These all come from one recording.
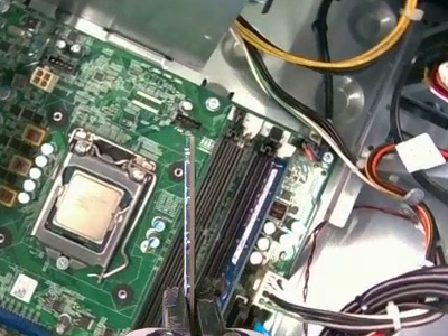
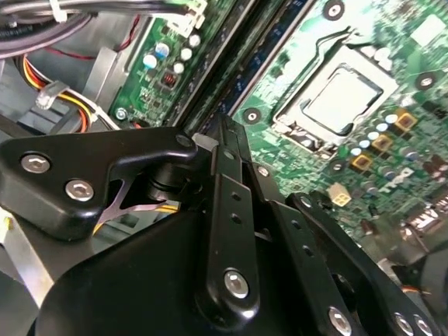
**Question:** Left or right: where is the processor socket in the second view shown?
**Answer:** Right

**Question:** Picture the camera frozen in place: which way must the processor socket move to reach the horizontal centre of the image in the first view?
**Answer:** Right

